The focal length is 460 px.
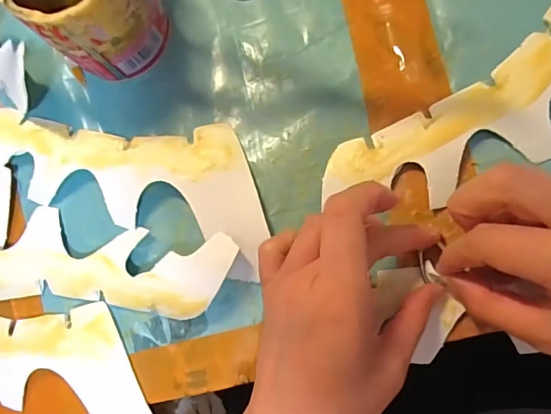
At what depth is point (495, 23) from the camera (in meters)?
0.264

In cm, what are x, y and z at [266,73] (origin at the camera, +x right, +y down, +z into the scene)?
(-0.4, -7.6, 28.3)

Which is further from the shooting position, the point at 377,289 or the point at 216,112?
the point at 216,112

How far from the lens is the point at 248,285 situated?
0.882ft

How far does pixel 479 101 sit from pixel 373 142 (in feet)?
0.199

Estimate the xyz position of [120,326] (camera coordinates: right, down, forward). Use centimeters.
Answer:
(-9.4, 7.3, 27.7)

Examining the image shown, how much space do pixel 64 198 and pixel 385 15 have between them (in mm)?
218

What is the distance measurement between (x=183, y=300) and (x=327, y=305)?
0.327 feet

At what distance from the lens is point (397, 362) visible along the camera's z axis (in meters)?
0.212

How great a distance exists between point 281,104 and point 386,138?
6.4cm

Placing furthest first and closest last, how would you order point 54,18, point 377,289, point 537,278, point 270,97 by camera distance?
point 270,97
point 377,289
point 54,18
point 537,278

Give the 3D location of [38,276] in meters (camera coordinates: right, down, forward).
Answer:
(-0.143, 0.044, 0.284)

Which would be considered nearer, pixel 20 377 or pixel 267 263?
pixel 267 263

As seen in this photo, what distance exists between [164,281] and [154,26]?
0.142 metres

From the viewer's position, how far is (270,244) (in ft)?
0.816

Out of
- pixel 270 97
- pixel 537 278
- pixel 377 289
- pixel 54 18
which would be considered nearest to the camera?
pixel 537 278

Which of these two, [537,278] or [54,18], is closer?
[537,278]

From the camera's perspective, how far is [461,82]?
265 millimetres

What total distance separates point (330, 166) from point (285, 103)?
4.6 centimetres

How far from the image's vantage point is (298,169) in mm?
271

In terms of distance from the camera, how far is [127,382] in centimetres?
27.2

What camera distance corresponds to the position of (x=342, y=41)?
0.277m

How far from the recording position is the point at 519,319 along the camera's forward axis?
20.9 centimetres
